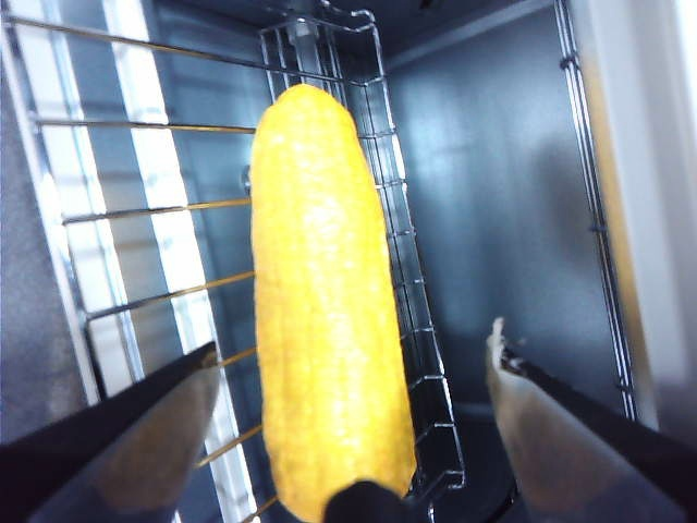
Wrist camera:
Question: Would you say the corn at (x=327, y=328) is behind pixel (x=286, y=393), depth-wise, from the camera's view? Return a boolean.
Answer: true

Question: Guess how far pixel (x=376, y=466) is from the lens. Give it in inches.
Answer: About 4.3 in from the camera.

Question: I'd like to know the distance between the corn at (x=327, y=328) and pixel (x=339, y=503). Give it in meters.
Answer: 0.038 m or so.

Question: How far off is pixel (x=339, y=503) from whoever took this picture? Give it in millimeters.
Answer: About 105 mm.

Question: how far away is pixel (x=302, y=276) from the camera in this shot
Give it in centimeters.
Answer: That's 12.3 cm.

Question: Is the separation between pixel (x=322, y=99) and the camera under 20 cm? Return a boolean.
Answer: true

